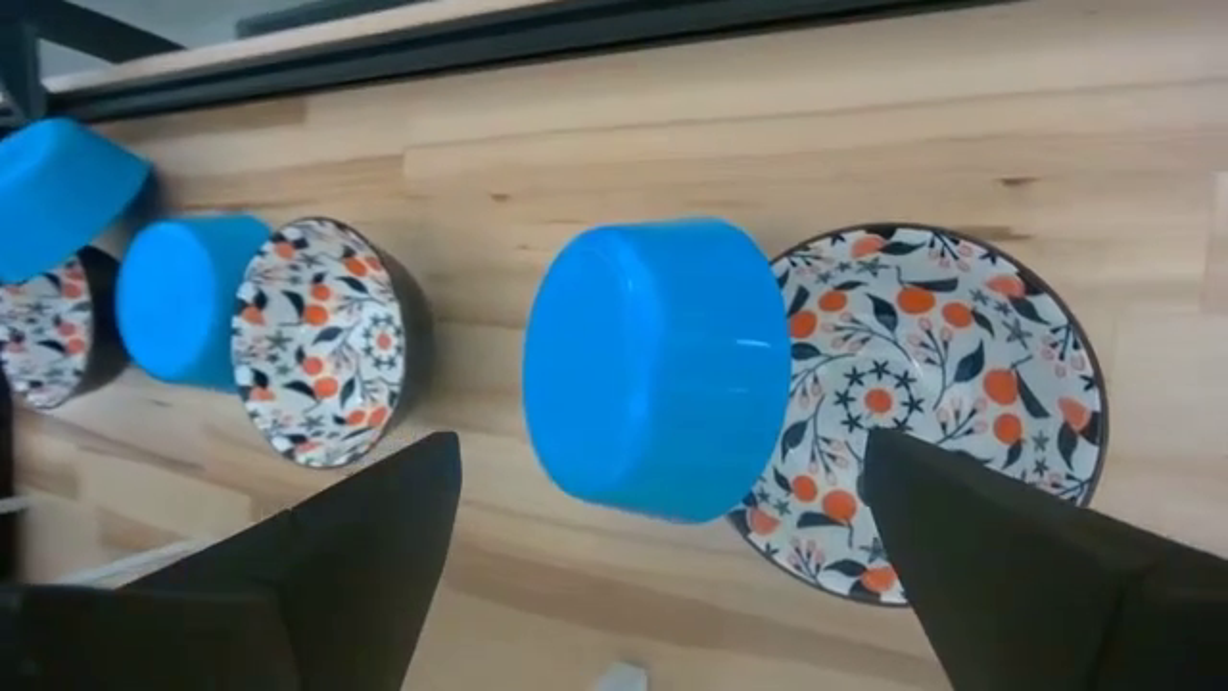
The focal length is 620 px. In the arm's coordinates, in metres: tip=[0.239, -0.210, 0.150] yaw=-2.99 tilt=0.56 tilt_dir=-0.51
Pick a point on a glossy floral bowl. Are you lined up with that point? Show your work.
Glossy floral bowl: pixel (330, 342)
Going straight down, the gripper lands at: (779, 401)
Offset right in the image ~ -0.255 m
Offset up in the image ~ 0.017 m
Image right, in the arm's axes = (cos(yaw), sin(yaw)) = (cos(-2.99), sin(-2.99)) = (-0.989, -0.151)
Image up, in the arm's axes = (-sin(yaw), cos(yaw)) = (0.151, -0.989)
Move = offset right * image right + offset up * image up = -0.255 * (-0.989, -0.151) + 0.017 * (0.151, -0.989) = (0.255, 0.022) m
Goal = tip + move = (0.239, -0.210) + (0.255, 0.022) = (0.494, -0.188) m
Distance to move = sqrt(0.255**2 + 0.022**2) = 0.256 m
Lined up (within 0.02 m)? 0.256 >= 0.02, so no
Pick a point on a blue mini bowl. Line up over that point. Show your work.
Blue mini bowl: pixel (188, 256)
Going straight down, the gripper lands at: (779, 401)
Offset right in the image ~ -0.337 m
Offset up in the image ~ 0.067 m
Image right, in the arm's axes = (cos(yaw), sin(yaw)) = (cos(-2.99), sin(-2.99)) = (-0.989, -0.151)
Image up, in the arm's axes = (-sin(yaw), cos(yaw)) = (0.151, -0.989)
Move = offset right * image right + offset up * image up = -0.337 * (-0.989, -0.151) + 0.067 * (0.151, -0.989) = (0.343, -0.015) m
Goal = tip + move = (0.239, -0.210) + (0.343, -0.015) = (0.582, -0.225) m
Distance to move = sqrt(0.343**2 + (-0.015)**2) = 0.343 m
Lined up to begin with (within 0.02 m)? 0.343 >= 0.02, so no
